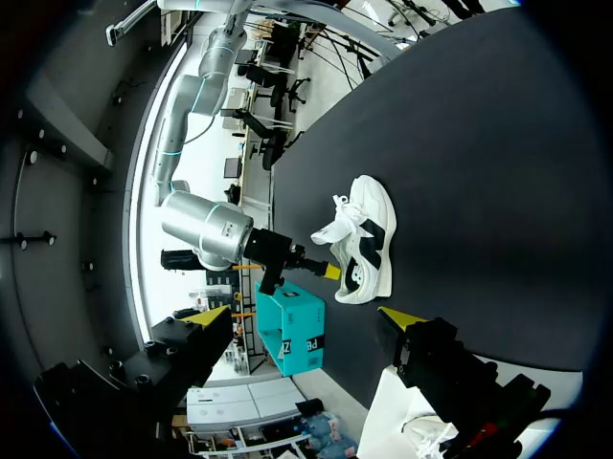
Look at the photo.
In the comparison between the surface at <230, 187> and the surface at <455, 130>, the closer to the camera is the surface at <455, 130>.
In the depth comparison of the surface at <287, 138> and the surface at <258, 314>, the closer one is the surface at <258, 314>.
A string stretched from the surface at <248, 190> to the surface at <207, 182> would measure 0.75 meters.
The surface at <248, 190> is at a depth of 3.36 meters.
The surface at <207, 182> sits 3.09 meters from the camera.
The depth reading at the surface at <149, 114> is 2.23 meters.
